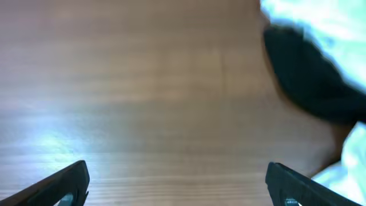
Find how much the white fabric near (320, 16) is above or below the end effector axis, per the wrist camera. In the tool frame, the up-or-down offset from the tool line to the white fabric near (320, 16) is 74 mm up.
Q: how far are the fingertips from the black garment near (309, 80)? Measured at the fingertips, my distance to the black garment near (309, 80) is 303 mm.
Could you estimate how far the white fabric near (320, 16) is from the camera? The white fabric near (320, 16) sits 363 mm from the camera.
